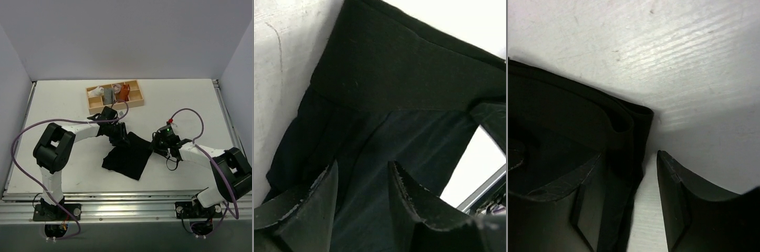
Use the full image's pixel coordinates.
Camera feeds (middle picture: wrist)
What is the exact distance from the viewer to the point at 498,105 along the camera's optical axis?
19.1cm

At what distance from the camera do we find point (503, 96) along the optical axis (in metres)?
0.22

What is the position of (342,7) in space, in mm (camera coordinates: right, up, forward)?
(-16, 49, 113)

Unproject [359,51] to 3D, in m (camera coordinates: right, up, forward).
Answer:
(-0.009, 0.033, 0.121)

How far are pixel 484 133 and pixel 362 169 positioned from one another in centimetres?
18.3

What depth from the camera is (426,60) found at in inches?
5.81

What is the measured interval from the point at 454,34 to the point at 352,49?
0.09 metres

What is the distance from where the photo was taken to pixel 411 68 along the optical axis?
143 mm

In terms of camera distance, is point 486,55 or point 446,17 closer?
point 446,17

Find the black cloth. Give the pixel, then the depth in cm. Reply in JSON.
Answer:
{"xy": [408, 76], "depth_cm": 14.6}

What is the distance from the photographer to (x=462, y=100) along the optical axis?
0.630ft

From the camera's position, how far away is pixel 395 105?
0.498 feet

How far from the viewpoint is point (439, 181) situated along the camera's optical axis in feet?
0.79

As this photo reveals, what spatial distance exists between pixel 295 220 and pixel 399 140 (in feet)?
0.36

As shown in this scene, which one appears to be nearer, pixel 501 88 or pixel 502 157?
pixel 501 88

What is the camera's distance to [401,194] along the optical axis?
0.09 meters

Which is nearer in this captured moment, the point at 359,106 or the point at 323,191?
the point at 323,191
